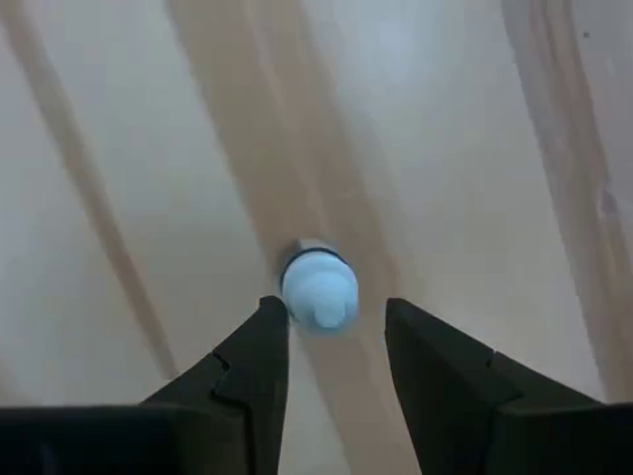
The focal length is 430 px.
Let me know the depth of the spot at pixel (65, 40). [centimeters] Roughly is fine. 12 centimeters
Find the distance between the spot at pixel (198, 391) and the camera. [centimeters] Roughly is fine. 6 centimeters
What's the camera depth reading for the spot at pixel (595, 52) in centimeters? Roughly is fine. 13 centimeters
How long would a straight line from the spot at pixel (600, 395) to the spot at pixel (65, 40) be in centimeters? Roughly is fine. 21 centimeters
What's farther from the viewpoint: the spot at pixel (214, 120) or the spot at pixel (600, 395)? the spot at pixel (600, 395)
Where along the depth axis is the spot at pixel (319, 25), counting from the camera in centimeters? Roughly is fine. 12 centimeters
